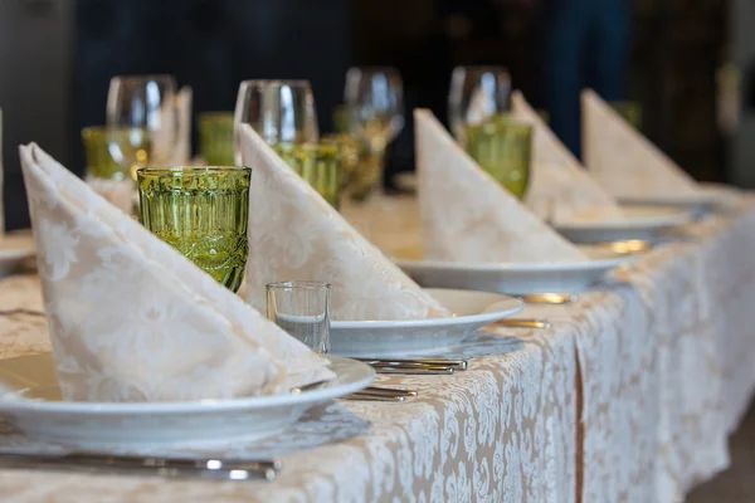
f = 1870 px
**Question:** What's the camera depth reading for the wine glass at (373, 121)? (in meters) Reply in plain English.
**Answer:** I'd say 2.82 m.

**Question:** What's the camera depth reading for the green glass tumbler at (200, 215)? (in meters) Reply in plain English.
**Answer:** I'd say 1.42 m.

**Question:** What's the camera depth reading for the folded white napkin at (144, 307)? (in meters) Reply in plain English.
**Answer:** I'd say 1.27 m.

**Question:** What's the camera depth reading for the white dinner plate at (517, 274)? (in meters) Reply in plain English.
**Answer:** I'd say 1.85 m.

